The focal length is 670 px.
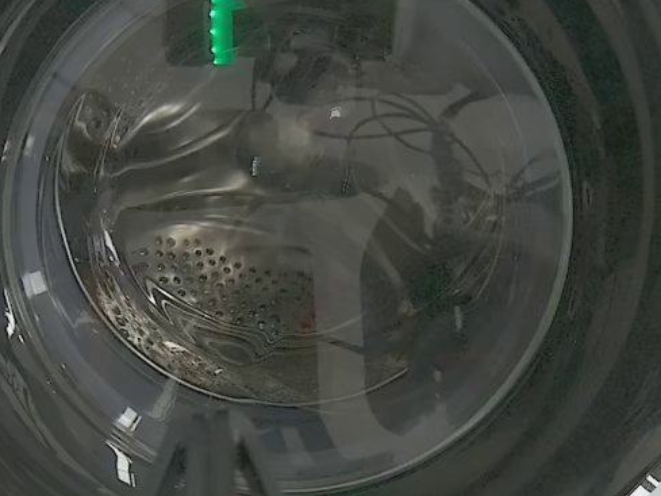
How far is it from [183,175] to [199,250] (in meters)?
0.044

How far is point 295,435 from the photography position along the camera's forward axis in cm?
39.1

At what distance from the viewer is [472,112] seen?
13.22 inches

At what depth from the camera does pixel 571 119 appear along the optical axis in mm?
316

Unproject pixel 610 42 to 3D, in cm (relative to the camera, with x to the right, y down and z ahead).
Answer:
(11.1, -8.2, 29.2)

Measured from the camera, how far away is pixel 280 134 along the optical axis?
0.350 meters

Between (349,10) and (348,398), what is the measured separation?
21.2cm

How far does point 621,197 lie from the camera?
0.317m

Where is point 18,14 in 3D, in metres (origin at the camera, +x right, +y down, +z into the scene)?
(-0.128, -0.097, 0.264)

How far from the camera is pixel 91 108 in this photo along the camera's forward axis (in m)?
0.326

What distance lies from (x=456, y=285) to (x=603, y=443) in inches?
4.21

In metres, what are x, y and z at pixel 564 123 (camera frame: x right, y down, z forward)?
(0.102, -0.054, 0.318)

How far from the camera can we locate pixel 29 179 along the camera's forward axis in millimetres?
329

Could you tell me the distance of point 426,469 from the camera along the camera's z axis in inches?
14.44

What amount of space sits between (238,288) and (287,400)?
0.077 m

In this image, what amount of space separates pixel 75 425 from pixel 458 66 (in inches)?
10.75

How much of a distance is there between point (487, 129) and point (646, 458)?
0.593ft

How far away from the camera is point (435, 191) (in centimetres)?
35.9
